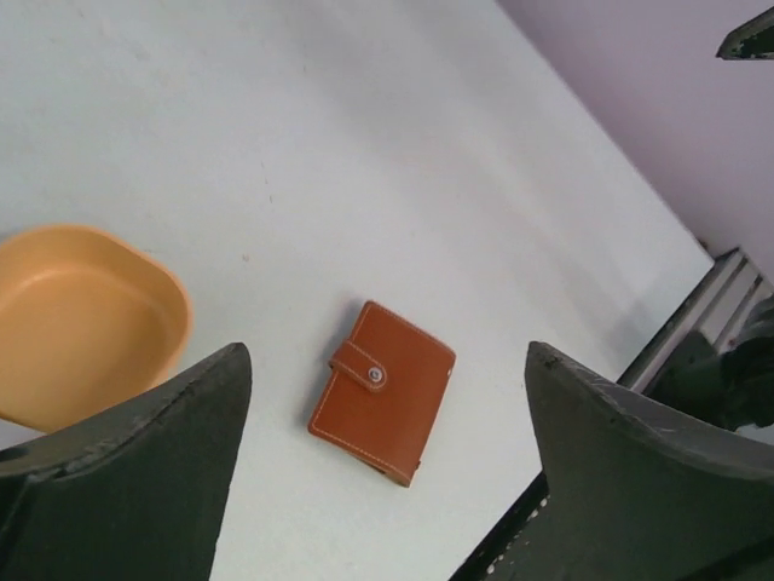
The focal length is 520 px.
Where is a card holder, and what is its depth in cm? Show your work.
Position in the image: (392, 363)
Edges: (330, 360), (433, 420)
Apparent size = √((433 − 330)² + (420 − 360)²) = 119 px
Actual size ≈ 8.1 cm
Depth = focal length × actual size / apparent size = 520 × 8.1 / 119 = 35.4 cm
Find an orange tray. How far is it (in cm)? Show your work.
Position in the image: (53, 332)
Edges: (19, 422), (54, 227)
Apparent size = √((54 − 19)² + (422 − 227)²) = 198 px
Actual size ≈ 10.1 cm
Depth = focal length × actual size / apparent size = 520 × 10.1 / 198 = 26.5 cm
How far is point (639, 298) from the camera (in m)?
0.541
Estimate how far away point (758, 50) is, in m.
0.231
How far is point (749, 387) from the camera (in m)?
0.394
